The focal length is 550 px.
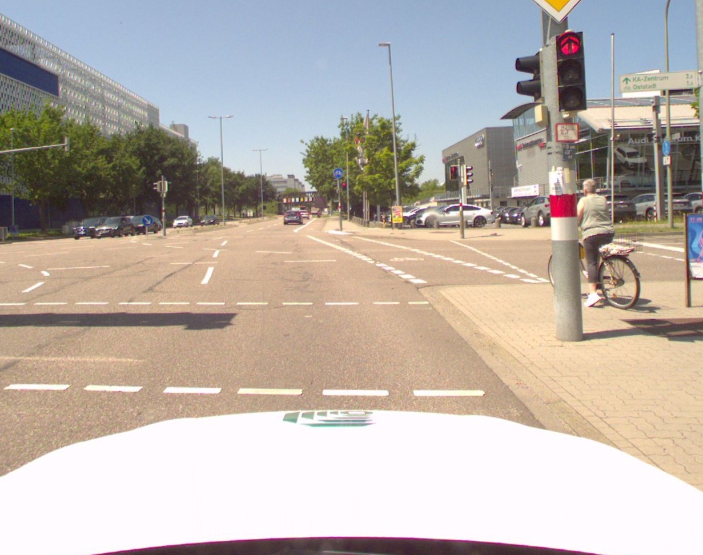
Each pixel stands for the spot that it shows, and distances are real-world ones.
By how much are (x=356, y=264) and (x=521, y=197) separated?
51.0 metres

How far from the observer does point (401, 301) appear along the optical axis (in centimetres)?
865

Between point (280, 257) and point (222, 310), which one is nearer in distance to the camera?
point (222, 310)

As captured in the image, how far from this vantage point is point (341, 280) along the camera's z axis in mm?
11021

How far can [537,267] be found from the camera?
41.3 ft

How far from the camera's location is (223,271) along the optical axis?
42.2 feet

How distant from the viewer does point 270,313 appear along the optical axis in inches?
309

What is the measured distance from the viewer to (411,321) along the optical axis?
727 cm

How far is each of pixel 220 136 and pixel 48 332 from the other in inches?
1805

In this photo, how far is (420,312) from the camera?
777 cm

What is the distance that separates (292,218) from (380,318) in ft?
160

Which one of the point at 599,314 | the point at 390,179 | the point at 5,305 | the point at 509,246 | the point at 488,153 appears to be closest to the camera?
the point at 599,314

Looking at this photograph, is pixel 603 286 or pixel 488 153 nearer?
pixel 603 286

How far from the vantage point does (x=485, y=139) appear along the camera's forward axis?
245 feet

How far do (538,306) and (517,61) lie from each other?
3389mm

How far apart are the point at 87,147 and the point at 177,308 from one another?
5365 cm

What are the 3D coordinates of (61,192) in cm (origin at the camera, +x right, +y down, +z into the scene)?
(-3330, -956, 6125)

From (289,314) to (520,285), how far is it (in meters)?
4.41

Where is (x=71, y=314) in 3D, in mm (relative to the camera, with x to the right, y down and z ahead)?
(-3968, 515, 7776)

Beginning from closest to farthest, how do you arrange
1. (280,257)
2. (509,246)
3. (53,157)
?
1. (280,257)
2. (509,246)
3. (53,157)

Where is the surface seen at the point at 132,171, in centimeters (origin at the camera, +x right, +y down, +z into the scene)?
(-2781, -1330, 6768)

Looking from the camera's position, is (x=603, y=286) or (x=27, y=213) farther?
(x=27, y=213)

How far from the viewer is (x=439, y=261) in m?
14.0
